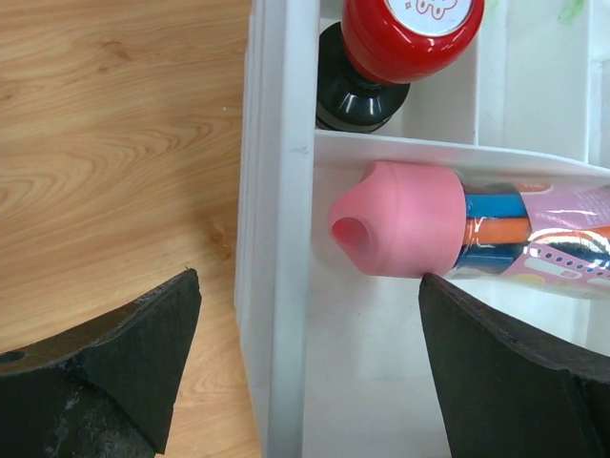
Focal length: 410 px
depth to the pen tube seen at <510, 229> ... 13.7 cm
the point at <19, 93> distance to camera ... 33.1 cm
the tray wall seen at <281, 286> observed depth ... 10.0 cm
distance from camera to the point at <432, 168> ... 14.2 cm
depth at the point at <536, 335> ... 9.1 cm
the point at <39, 73> minus the point at <540, 171> depth ... 18.6 cm
estimated depth of the point at <220, 252> ... 36.1 cm
distance from camera to the point at <585, 278> ... 14.3 cm
